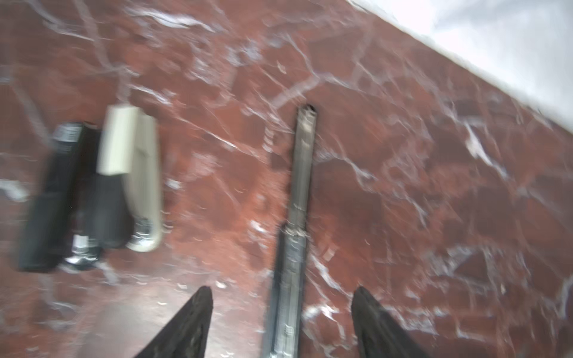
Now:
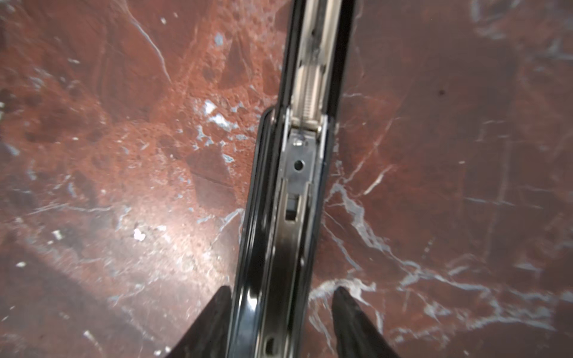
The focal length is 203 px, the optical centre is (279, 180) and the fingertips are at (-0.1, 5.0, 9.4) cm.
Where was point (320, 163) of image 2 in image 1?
[303, 249]
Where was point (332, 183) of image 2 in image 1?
[311, 256]
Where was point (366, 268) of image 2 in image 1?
[331, 299]
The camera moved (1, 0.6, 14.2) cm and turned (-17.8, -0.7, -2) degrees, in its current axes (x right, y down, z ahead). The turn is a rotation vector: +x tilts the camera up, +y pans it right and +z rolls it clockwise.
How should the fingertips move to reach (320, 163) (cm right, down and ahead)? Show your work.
Same point in image 1: (303, 249)
Lens distortion: small, but non-square pixels can throw off triangulation
Depth ≈ 7.7 cm
Right of the camera = (x − centre x) × depth ÷ focal length = (320 − 279) × 7.7 ÷ 203 = 1.6 cm
Down from the camera = (y − centre y) × depth ÷ focal length = (163 − 180) × 7.7 ÷ 203 = -0.6 cm
Offset = (right, down, depth) − fingertips = (1.6, -0.6, 7.7) − (-0.1, 5.0, 9.4) = (1.7, -5.6, -1.7) cm
Between the fingers? no
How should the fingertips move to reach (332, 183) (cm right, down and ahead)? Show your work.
Same point in image 1: (311, 256)
Lens distortion: small
With the camera's turn undone = (311, 256) rotated by (17.8, 0.7, 2) degrees = (310, 191)
Shift in x = 310 − 332 = -22 px
Pixels from centre = 310 − 279 = 31 px
Depth = (focal length × move right − pixels from centre × move ahead) ÷ shift = (203 × 1 − 31 × 14.2) ÷ (-22) = (203 − 440.2) ÷ (-22) = -237.2 ÷ (-22) = 10.8 cm
Right of the camera = (x − centre x) × depth ÷ focal length = (332 − 279) × 10.8 ÷ 203 = 2.8 cm
Down from the camera = (y − centre y) × depth ÷ focal length = (183 − 180) × 10.8 ÷ 203 = 0.2 cm
Offset = (right, down, depth) − fingertips = (2.8, 0.2, 10.8) − (-0.1, 5.0, 9.4) = (2.9, -4.8, 1.4) cm
Between the fingers? no
